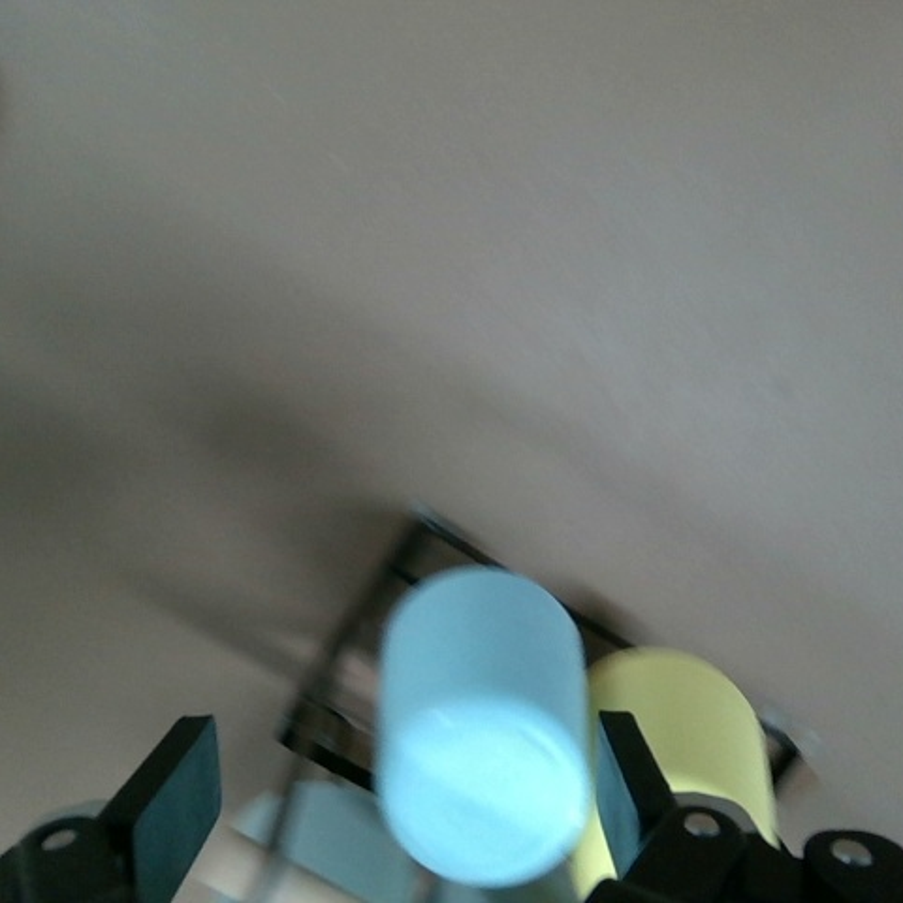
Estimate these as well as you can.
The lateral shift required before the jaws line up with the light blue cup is 1.7 centimeters to the right.
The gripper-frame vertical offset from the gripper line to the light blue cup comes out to 2.2 centimeters down.
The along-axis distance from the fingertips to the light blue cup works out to 2.6 centimeters.
